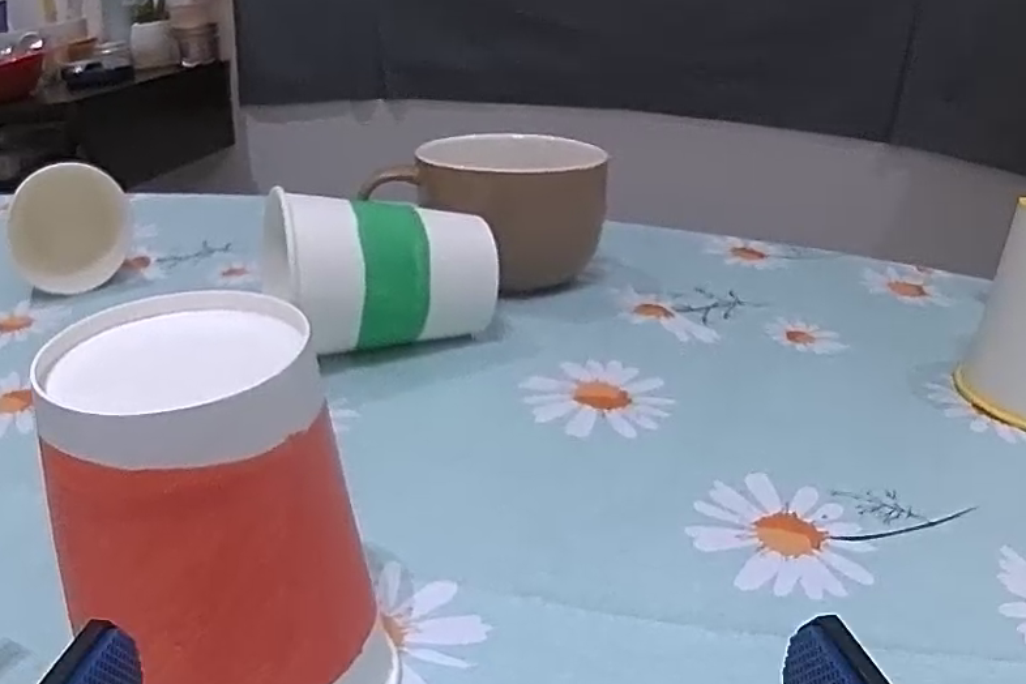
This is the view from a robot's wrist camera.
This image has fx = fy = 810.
Would the white paper cup at (377, 273) make it through a 3 cm-wide passage? Return JSON.
=> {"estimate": false}
how far is it the brown mug at (537, 191) to the tall red-and-white paper cup at (204, 526)
Report lengths in centimetres. Return JSON.
=> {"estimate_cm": 27.2}
